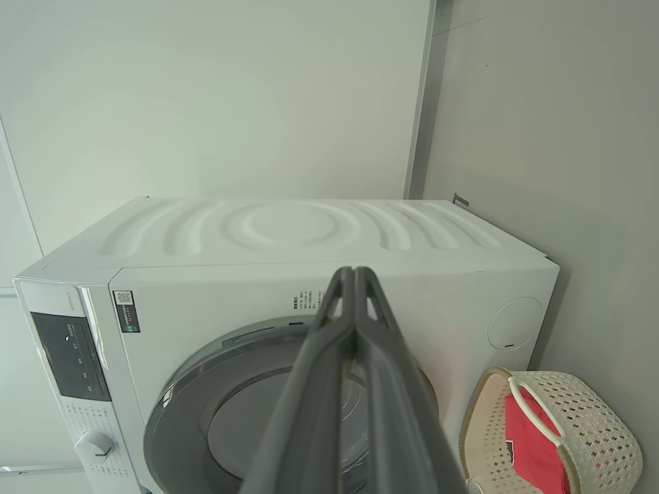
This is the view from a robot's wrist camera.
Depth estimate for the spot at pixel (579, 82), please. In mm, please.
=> 566
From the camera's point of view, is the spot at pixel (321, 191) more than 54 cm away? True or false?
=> true
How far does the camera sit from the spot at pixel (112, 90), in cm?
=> 94.2
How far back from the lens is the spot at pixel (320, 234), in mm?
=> 627
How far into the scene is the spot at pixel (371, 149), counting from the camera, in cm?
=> 105.7
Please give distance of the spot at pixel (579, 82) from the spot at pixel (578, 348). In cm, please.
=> 45.4
